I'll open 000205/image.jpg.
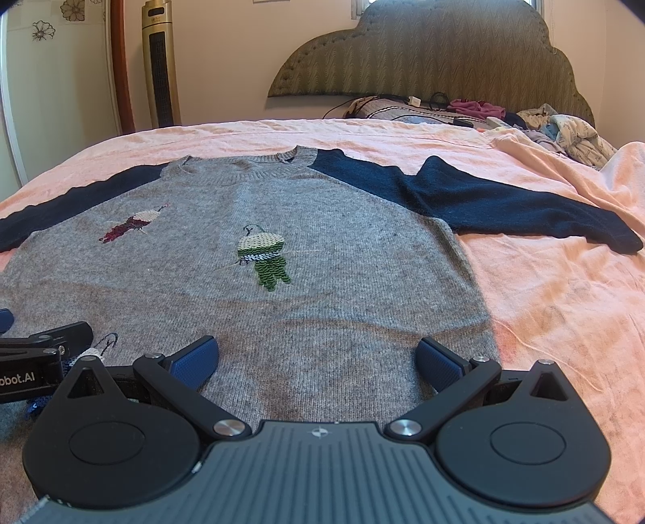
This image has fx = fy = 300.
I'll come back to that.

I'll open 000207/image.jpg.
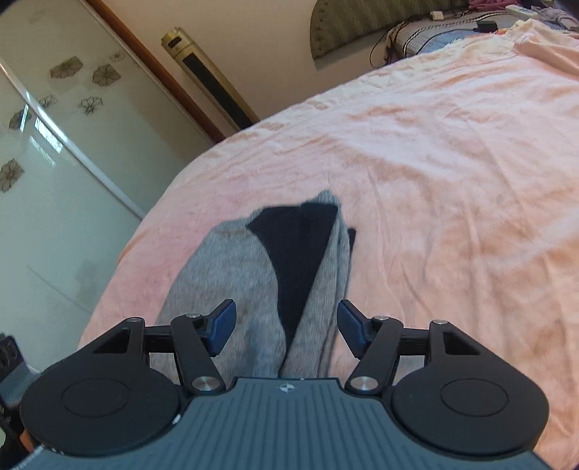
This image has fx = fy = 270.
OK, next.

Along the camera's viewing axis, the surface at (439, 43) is 50.2 centimeters out.
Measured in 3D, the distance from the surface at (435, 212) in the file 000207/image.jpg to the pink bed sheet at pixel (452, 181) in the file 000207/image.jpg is 3.9 centimeters.
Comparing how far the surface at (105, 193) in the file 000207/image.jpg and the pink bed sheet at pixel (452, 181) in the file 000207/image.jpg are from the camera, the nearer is the pink bed sheet at pixel (452, 181) in the file 000207/image.jpg.
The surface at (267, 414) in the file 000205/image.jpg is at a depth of 11.5 centimeters.
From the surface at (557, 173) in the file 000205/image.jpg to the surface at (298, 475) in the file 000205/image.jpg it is 55.8 centimeters.
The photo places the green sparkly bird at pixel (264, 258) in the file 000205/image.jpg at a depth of 20.0 centimeters.
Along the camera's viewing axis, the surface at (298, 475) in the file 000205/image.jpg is 4.4 centimeters out.
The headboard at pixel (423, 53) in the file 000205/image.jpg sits 105.9 centimeters from the camera.
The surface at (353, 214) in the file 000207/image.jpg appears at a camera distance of 25.6 centimeters.
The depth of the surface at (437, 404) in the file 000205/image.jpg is 6.5 centimeters.
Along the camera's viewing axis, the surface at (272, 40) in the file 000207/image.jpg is 104.4 centimeters out.
